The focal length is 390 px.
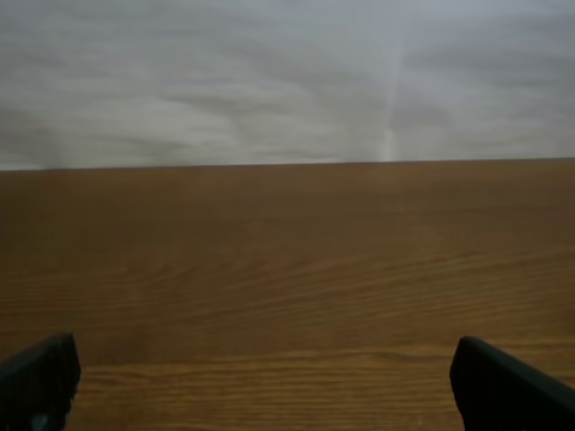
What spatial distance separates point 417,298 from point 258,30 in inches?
16.23

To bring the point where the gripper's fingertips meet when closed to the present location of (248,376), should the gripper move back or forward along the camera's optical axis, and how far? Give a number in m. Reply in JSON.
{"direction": "forward", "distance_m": 0.196}

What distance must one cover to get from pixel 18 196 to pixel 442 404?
0.567 meters

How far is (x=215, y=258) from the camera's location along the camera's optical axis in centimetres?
41.9

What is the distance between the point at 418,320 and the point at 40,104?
1.921ft

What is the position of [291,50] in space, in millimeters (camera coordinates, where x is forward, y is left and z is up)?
(563, -5, 238)

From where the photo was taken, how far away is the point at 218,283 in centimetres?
38.3

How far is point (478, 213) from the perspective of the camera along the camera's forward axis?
52.5cm

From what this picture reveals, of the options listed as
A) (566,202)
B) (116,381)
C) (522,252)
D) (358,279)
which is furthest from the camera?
(566,202)

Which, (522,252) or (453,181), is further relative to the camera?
(453,181)

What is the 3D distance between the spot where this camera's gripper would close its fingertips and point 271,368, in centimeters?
22.0

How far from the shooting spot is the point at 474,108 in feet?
2.113

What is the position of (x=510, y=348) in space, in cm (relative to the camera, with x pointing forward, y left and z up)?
(32.6, -18.1, -10.8)

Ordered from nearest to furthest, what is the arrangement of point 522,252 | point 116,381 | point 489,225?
1. point 116,381
2. point 522,252
3. point 489,225

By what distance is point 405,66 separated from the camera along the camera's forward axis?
0.595 m

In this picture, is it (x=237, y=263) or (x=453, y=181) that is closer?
(x=237, y=263)

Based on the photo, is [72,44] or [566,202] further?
[566,202]

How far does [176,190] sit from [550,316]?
458 millimetres

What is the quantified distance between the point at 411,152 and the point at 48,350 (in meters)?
0.658

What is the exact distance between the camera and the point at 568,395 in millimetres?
70

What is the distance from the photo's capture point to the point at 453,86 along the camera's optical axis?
62.2 cm

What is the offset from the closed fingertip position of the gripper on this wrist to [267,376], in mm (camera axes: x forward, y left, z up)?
(197, 9, -86)

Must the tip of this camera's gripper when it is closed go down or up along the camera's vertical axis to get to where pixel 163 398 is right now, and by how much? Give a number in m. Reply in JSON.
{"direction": "down", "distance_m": 0.096}

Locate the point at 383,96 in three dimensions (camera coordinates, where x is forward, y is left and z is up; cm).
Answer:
(61.5, -14.9, 18.5)

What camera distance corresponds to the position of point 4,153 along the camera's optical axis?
1.905 ft

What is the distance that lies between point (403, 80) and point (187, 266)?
0.434 meters

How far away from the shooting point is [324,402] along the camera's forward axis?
0.906ft
